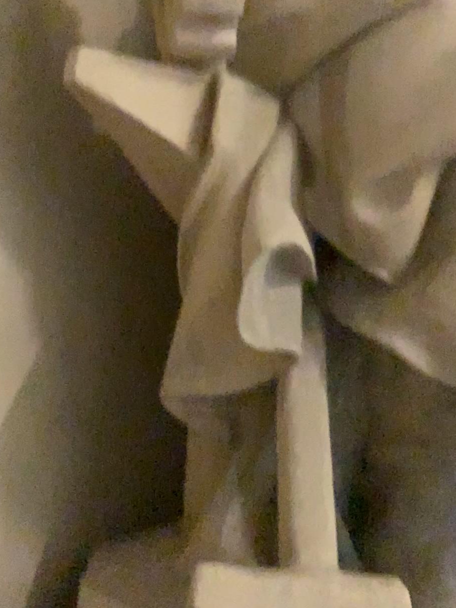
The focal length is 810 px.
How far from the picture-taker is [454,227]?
55.5 inches

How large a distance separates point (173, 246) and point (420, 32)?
1.02 meters

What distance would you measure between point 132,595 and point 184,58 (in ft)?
3.48

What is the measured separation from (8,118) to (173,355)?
680 mm

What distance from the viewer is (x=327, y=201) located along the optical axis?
5.23 feet

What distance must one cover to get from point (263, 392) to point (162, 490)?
78 cm

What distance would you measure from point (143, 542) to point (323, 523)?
2.07 feet

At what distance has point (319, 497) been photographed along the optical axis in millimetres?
1378

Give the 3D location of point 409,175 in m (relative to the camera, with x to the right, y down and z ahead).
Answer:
(0.32, -0.22, 1.39)

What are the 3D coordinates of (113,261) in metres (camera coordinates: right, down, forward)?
(-0.31, -0.11, 2.17)

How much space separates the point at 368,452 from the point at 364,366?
0.59ft

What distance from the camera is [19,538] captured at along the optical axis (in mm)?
1876

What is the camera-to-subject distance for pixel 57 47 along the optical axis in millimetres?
1987

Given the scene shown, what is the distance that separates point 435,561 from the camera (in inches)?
60.9

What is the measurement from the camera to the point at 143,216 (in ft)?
7.35

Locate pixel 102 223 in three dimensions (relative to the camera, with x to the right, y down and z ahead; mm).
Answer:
(-332, -212, 2135)

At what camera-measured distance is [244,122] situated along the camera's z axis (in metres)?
1.62

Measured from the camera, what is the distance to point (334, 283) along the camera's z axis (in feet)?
5.26
